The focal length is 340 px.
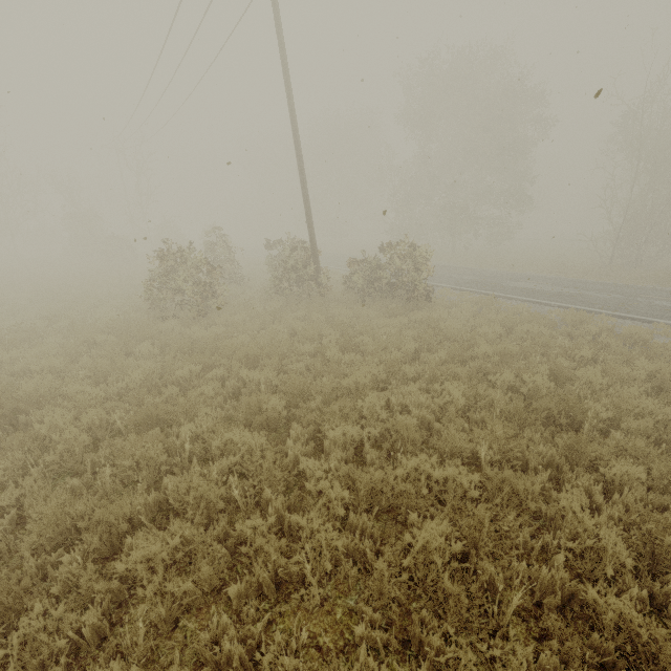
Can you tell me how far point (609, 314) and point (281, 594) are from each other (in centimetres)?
1412

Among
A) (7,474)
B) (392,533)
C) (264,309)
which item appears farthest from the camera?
(264,309)

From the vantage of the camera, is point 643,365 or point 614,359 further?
point 614,359

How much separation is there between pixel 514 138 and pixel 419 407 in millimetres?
29793

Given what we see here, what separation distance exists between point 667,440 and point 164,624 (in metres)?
7.12

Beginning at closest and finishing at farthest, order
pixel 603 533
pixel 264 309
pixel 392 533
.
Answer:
pixel 603 533 < pixel 392 533 < pixel 264 309

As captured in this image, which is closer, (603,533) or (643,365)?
(603,533)

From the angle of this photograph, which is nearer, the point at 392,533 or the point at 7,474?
the point at 392,533

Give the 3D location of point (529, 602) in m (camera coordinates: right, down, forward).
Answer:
(1.92, 2.63, 3.31)

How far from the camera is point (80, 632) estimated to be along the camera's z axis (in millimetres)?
3096

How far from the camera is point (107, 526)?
3883mm

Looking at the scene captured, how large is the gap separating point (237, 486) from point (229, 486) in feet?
0.53

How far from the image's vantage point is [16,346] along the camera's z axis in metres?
9.12

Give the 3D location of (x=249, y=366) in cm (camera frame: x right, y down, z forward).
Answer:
(-200, 71, 774)

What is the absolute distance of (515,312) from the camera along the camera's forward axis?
12.4 m

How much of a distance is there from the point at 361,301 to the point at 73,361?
978 centimetres

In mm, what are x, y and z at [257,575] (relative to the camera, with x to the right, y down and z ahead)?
(-788, 2418, 3387)

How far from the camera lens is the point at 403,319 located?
1083 cm

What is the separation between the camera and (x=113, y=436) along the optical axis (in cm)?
609

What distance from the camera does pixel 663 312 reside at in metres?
11.9

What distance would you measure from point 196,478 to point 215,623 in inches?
62.5

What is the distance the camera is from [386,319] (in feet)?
38.3
